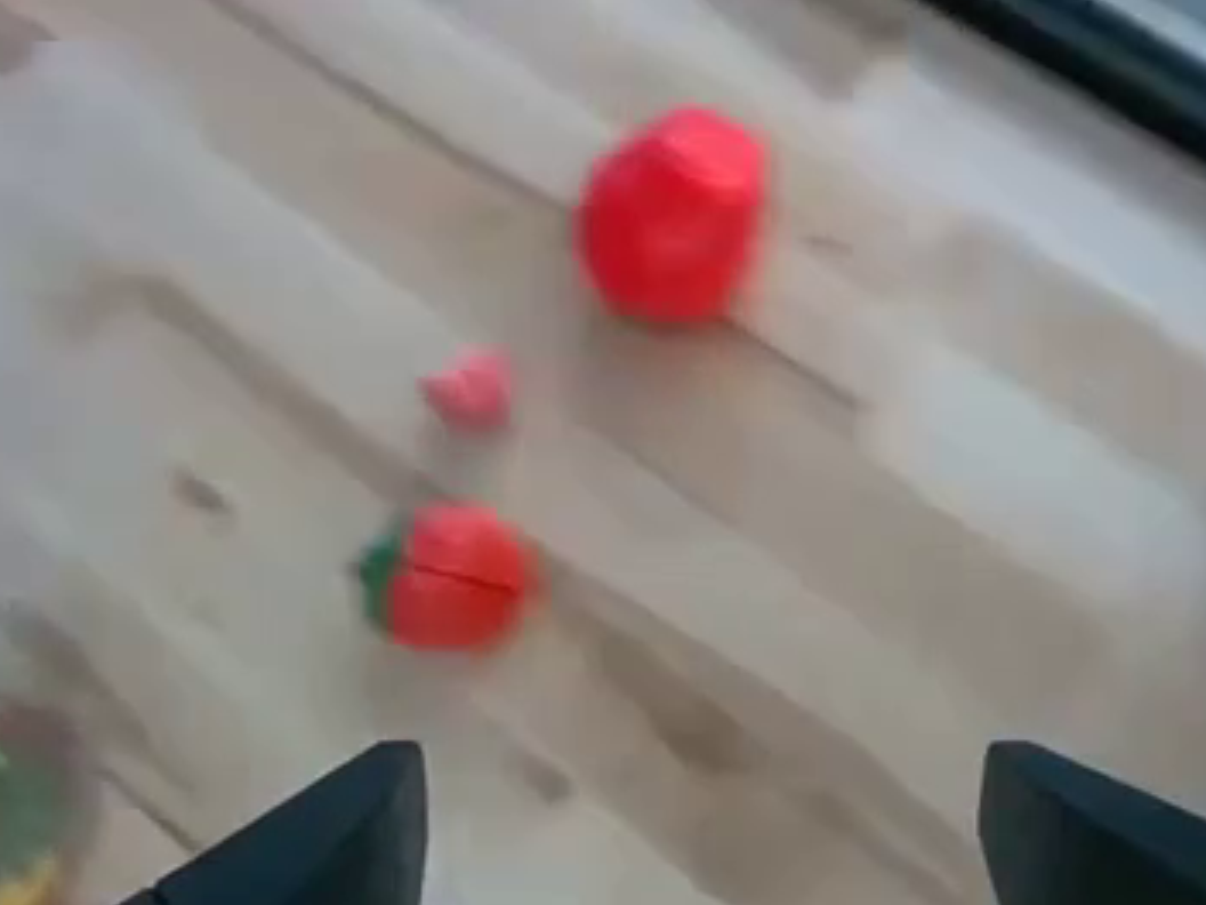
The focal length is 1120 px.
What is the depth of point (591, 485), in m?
0.345
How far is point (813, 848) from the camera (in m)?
0.317
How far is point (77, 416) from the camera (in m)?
0.365
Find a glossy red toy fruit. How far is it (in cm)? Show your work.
Position in the image: (683, 179)
Opposite edges: (650, 316), (691, 108)
Apparent span = sqrt((691 - 650)^2 + (316 - 108)^2) = 212 px
Real span ≈ 5.8 cm
Distance = focal length * real span / apparent span = 1120 * 5.8 / 212 = 30.6 cm
